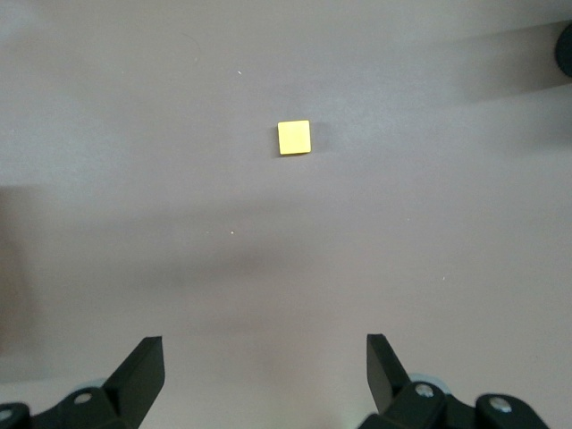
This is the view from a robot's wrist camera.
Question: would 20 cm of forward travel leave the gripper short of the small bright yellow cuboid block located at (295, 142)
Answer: Yes

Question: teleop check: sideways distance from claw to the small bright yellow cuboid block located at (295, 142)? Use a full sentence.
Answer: The lateral move that lines the hand up with the small bright yellow cuboid block located at (295, 142) is 2.6 cm right.

